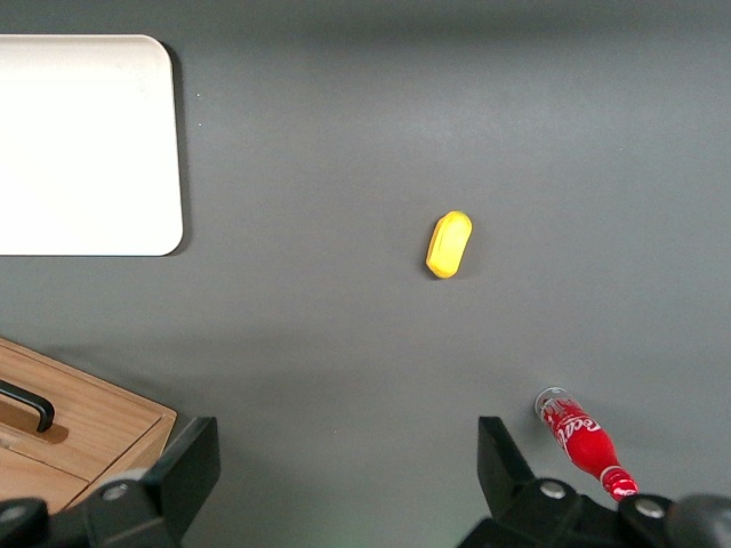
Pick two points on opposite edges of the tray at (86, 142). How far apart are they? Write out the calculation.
Actual size ≈ 26.9 cm
Edges: (91, 35), (91, 255)
Size in pixels = 255 - 35 = 220 px
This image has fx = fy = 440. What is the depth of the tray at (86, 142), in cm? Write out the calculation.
Depth = focal length × actual size / size in pixels = 440 × 26.9 / 220 = 53.8 cm
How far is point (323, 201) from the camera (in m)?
0.562
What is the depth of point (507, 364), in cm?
60.0
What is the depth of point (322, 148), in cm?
55.1
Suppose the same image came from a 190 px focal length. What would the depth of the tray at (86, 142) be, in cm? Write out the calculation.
Depth = focal length × actual size / size in pixels = 190 × 26.9 / 220 = 23.2 cm
